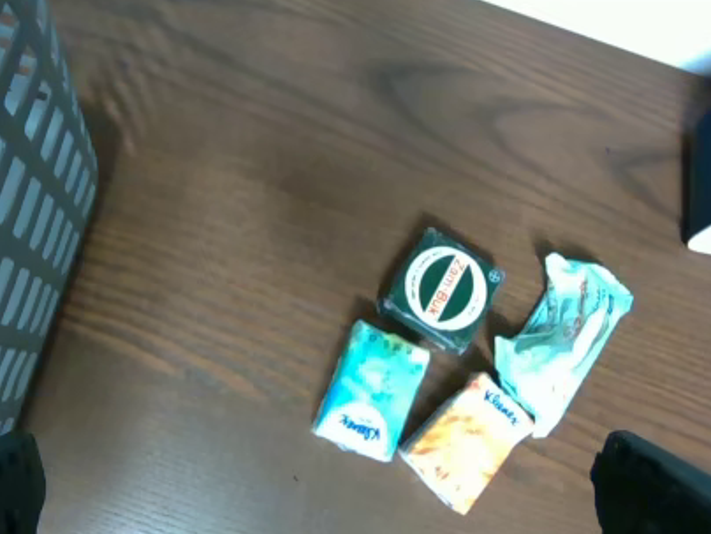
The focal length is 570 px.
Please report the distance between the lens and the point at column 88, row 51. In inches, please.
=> 15.9 inches
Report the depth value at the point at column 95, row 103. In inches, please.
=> 15.6 inches
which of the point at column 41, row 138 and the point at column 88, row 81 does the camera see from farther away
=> the point at column 88, row 81
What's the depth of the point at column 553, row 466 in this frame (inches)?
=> 15.6 inches
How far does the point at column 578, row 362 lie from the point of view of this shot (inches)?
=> 14.7 inches
